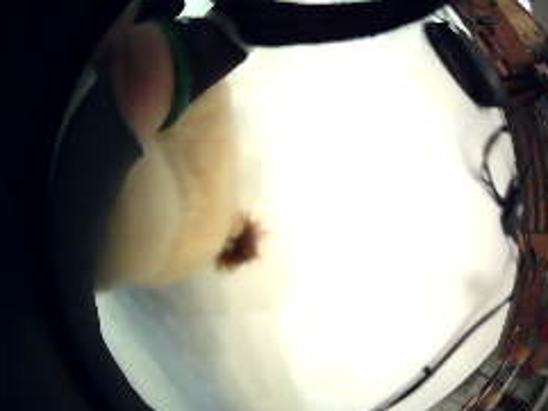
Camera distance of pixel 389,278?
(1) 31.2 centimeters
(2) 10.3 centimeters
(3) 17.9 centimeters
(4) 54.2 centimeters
2
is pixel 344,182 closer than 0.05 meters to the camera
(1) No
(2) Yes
1
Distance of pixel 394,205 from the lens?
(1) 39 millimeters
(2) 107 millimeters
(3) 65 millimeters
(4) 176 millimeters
2
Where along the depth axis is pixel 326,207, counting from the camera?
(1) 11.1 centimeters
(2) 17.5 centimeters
1
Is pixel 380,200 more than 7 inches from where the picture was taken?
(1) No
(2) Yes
1
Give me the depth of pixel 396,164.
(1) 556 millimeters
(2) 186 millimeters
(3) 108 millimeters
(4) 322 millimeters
3
